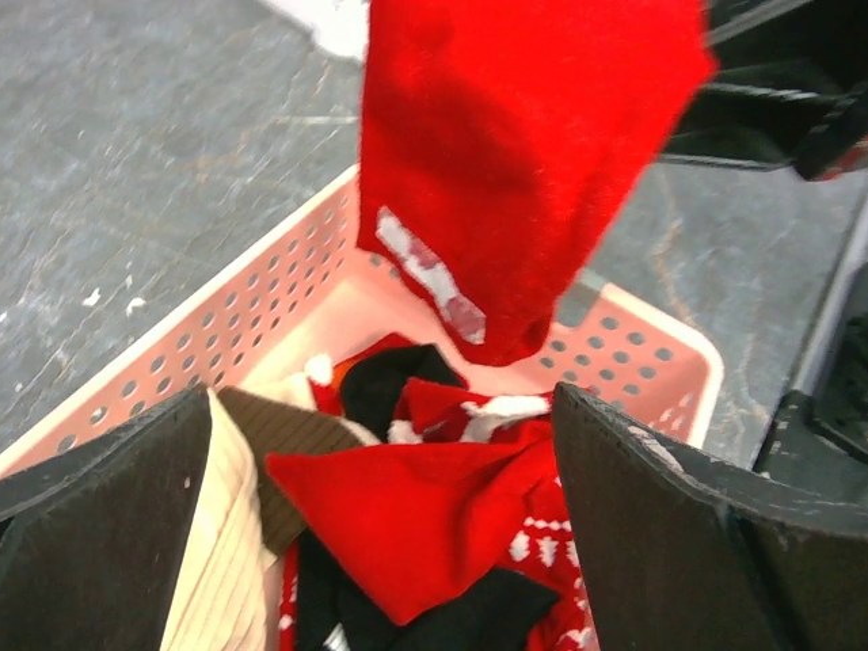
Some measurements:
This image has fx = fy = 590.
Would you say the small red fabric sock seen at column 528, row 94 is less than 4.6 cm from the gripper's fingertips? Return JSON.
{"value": false}
